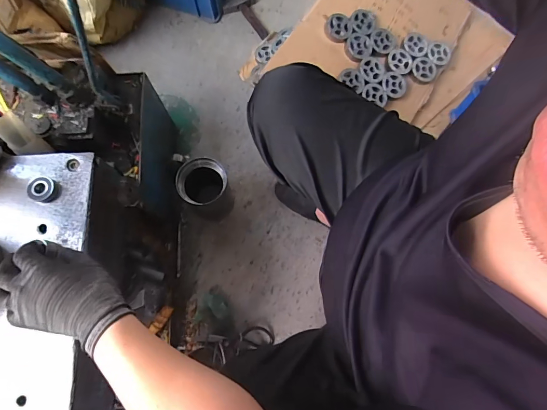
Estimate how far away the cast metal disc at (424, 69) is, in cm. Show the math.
Edges: (424, 56), (424, 83)
Physical span ≈ 8.1 cm
Apparent span = 83 − 56 = 27 px
Focal length ≈ 340 px
Distance from the camera = focal length × physical span ÷ apparent span = 340 × 8.1 ÷ 27 = 102.0 cm
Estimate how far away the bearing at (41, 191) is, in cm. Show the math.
Edges: (26, 189), (60, 189)
Physical span ≈ 5.1 cm
Apparent span = 60 − 26 = 34 px
Distance from the camera = focal length × physical span ÷ apparent span = 340 × 5.1 ÷ 34 = 51.0 cm
